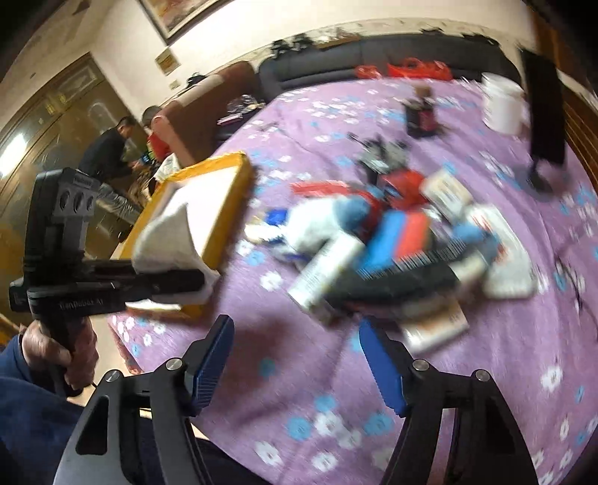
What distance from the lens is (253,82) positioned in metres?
1.42

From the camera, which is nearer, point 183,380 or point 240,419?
point 183,380

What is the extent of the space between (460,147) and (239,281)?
1.302 feet

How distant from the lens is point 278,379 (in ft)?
0.63

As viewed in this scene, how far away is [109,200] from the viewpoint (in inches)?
61.72

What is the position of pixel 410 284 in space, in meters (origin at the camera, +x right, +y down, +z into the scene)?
(0.073, 0.018, 0.132)

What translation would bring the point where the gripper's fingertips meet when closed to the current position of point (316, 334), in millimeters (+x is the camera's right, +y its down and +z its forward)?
(18, 38, 80)

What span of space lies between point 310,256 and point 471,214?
0.19 metres

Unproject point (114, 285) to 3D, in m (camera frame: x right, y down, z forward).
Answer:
(-0.112, 0.018, 0.108)

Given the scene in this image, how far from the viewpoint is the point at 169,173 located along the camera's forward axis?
1.39 m

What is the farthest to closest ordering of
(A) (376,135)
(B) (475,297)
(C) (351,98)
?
1. (C) (351,98)
2. (A) (376,135)
3. (B) (475,297)

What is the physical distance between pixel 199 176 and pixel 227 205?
0.20 meters

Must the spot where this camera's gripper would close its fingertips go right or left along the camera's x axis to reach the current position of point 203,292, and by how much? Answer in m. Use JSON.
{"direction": "left", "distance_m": 0.076}

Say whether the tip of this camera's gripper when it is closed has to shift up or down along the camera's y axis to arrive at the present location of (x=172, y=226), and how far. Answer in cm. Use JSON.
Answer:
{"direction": "up", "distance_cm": 5.9}

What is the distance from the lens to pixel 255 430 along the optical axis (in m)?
0.17

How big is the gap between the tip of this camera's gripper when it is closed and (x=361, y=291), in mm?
44

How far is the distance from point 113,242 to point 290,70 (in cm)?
290.7

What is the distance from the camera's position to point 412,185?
21.2 cm

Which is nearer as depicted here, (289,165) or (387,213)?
(387,213)

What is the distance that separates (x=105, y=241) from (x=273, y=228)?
3233mm

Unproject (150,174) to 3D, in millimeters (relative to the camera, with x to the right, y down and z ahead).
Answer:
(-1540, -883, 1957)

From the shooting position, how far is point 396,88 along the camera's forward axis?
0.45m

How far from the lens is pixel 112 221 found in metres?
2.34

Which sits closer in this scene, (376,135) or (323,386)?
(323,386)

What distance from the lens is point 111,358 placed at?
1318mm

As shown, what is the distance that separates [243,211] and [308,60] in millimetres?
1470

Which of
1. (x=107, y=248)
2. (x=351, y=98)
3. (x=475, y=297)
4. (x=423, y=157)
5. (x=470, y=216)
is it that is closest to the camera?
(x=475, y=297)
